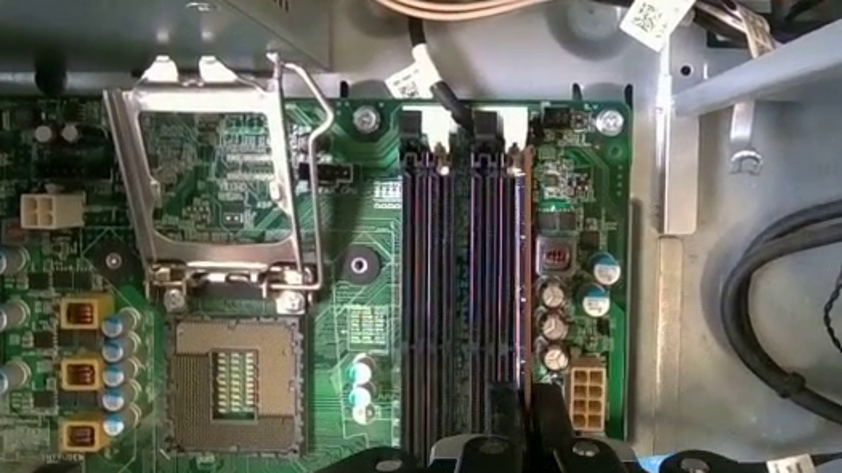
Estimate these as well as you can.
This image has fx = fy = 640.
Picture this frame reflected across its horizontal center line. On which side of the open processor socket at 233,375, left or right, does the ram at 525,279 land? Right.
Scanning this photo from bottom to top, which do you reach first, the ram at 525,279 or the open processor socket at 233,375? The open processor socket.
